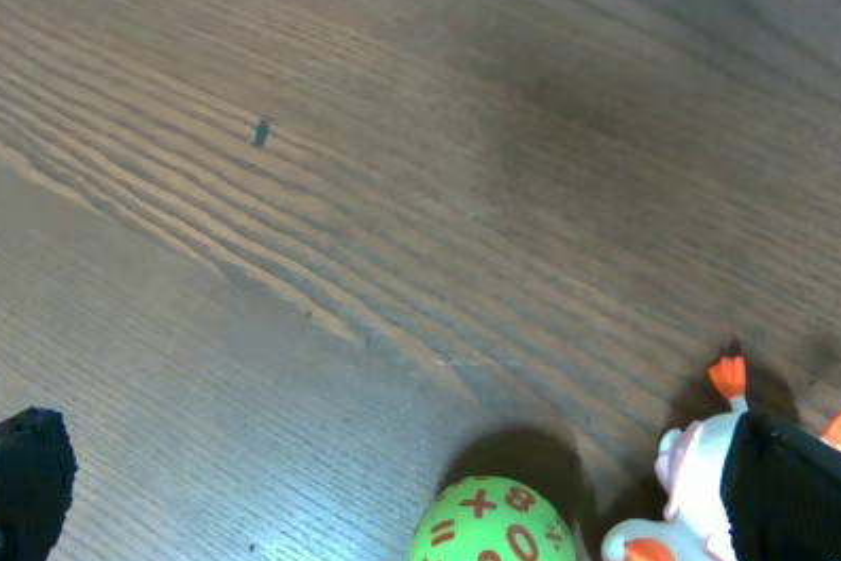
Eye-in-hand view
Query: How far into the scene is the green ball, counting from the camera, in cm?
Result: 25.2 centimeters
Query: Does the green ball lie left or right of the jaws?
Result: right
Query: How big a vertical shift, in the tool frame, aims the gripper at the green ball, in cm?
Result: down 14.8 centimeters
